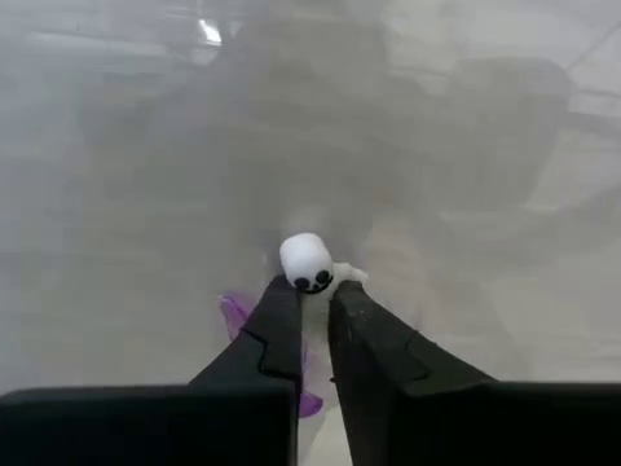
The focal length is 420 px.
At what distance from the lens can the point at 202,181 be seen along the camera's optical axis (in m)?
0.09

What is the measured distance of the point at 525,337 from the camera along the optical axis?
108mm

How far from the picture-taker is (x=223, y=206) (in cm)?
8.8

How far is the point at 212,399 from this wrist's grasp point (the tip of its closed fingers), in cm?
7.6

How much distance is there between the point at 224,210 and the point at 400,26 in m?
0.05

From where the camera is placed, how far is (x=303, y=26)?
75 mm

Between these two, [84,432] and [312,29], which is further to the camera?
[312,29]

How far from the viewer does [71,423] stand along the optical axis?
3.4 centimetres

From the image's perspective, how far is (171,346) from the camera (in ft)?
0.33

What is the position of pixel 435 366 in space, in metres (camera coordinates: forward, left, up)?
(0.066, -0.019, -0.020)

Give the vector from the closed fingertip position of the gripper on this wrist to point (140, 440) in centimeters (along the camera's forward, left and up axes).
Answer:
(-7.5, 1.9, 0.1)

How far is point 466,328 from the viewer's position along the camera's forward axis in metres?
0.11

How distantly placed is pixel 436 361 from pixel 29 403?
0.06 metres

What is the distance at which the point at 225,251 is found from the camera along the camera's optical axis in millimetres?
92

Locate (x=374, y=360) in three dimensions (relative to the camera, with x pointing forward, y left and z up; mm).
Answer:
(71, -11, -21)

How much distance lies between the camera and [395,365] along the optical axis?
2.62 inches

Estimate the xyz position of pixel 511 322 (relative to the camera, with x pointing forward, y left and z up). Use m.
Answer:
(0.106, -0.049, -0.022)

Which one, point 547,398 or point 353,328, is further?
point 353,328

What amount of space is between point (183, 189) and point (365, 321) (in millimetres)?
45

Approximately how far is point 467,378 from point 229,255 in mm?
53
